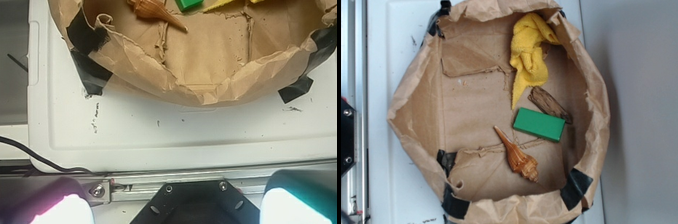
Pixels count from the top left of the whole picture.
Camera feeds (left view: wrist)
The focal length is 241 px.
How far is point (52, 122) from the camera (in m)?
0.289
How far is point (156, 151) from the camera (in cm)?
28.2
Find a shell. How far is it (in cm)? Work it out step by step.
Pixel: (151, 6)
Edges: (148, 20), (161, 2)
Size in pixels = √((161 − 148)² + (20 − 2)²) = 22 px
Physical size ≈ 2.5 cm
Distance from the camera = focal length × physical size ÷ size in pixels = 241 × 2.5 ÷ 22 = 27.4 cm
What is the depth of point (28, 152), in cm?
28.7
